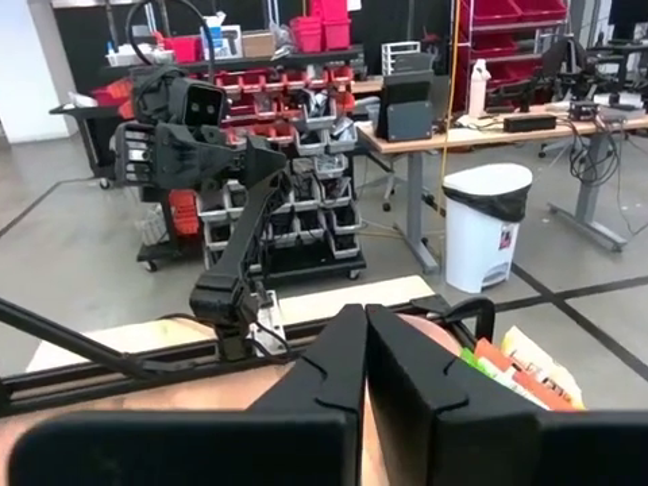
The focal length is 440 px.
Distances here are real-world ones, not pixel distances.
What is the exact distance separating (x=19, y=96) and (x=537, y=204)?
18.053 ft

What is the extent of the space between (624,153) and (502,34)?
1.749m

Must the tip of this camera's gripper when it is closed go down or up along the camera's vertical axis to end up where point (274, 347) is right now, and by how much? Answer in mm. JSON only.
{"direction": "down", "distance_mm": 151}

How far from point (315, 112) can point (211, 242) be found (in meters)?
0.848

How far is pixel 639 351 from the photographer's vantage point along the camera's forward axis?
185.7 centimetres

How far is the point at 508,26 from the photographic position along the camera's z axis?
14.945 ft

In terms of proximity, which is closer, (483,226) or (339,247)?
(483,226)

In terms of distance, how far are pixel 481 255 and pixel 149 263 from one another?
1.940m

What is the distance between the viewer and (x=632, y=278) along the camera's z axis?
236.6 cm

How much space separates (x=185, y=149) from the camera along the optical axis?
40.4cm

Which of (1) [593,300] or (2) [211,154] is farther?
(1) [593,300]

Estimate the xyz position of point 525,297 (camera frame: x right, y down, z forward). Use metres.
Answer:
(1.054, 0.286, 2.275)

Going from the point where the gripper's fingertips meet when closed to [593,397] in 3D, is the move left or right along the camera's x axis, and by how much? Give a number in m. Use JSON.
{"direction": "right", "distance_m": 1.018}

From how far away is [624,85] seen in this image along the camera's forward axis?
2.599 metres

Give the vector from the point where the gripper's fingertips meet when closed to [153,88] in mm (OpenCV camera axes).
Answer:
(-197, -189, 365)

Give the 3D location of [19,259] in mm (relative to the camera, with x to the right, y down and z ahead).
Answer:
(-2047, 114, 2874)

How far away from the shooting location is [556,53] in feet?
10.403

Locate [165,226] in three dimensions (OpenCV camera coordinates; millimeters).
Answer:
(-997, -105, 2719)

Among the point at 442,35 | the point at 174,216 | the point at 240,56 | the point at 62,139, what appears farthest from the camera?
the point at 62,139

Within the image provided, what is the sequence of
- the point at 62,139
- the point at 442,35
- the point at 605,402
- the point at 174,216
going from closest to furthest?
the point at 605,402 < the point at 174,216 < the point at 442,35 < the point at 62,139

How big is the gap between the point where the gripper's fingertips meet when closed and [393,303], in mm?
734

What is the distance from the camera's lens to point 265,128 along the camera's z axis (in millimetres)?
2168

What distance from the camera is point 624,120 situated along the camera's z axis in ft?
7.670

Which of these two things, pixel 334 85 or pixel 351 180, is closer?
pixel 334 85

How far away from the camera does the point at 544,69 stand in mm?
2952

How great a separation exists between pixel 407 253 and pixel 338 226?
0.579m

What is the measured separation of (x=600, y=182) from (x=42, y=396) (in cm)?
307.8
